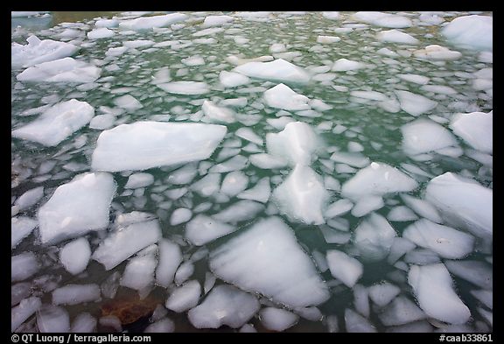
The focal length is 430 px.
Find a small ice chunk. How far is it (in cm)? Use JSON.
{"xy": [154, 145], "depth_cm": 227.0}
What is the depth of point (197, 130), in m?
2.377
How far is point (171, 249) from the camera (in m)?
1.773
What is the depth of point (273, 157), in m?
2.226
